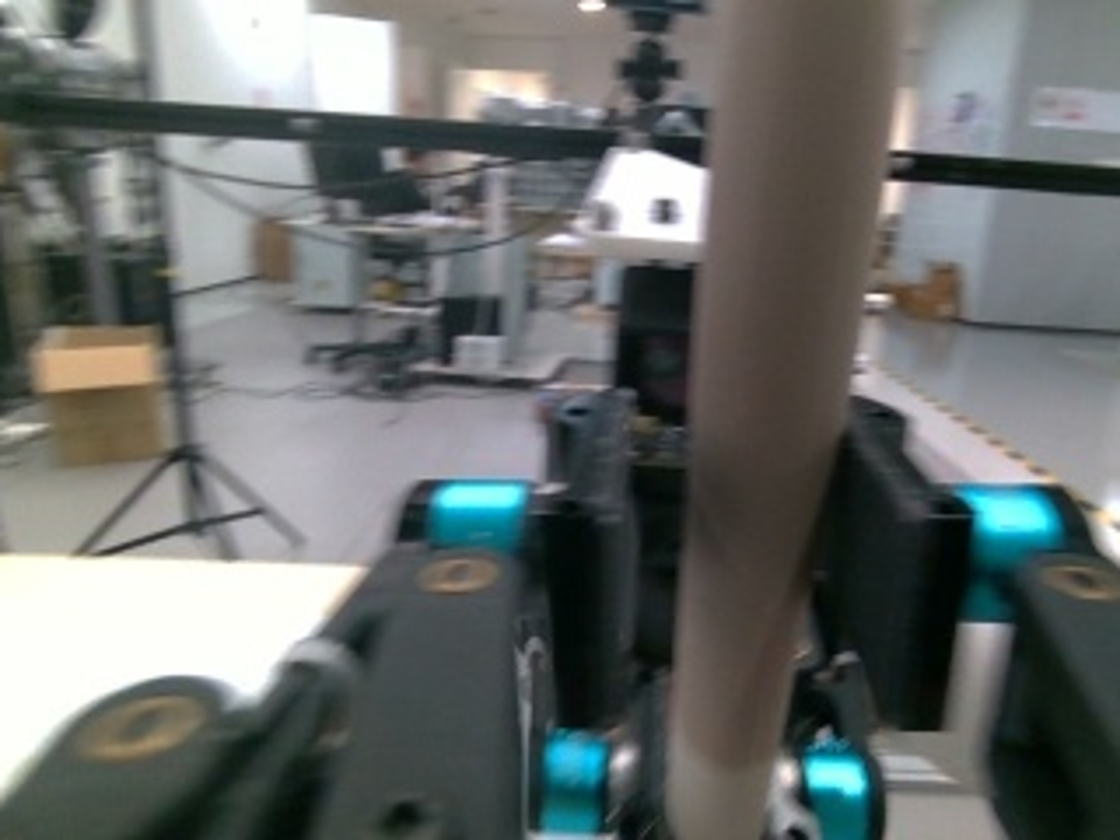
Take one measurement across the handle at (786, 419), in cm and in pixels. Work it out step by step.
True size: about 1.7 cm
Opposite edges: (690, 412), (840, 424)
Size in pixels = sqrt((840 - 690)^2 + (424 - 412)^2) = 150 px
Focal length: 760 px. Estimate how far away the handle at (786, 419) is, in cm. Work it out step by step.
Depth = focal length * true size / size in pixels = 760 * 1.7 / 150 = 8.6 cm
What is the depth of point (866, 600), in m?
0.083
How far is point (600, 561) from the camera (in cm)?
7.7
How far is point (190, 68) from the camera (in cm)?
414.7
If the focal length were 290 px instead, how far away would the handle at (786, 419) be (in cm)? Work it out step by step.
Depth = focal length * true size / size in pixels = 290 * 1.7 / 150 = 3.3 cm
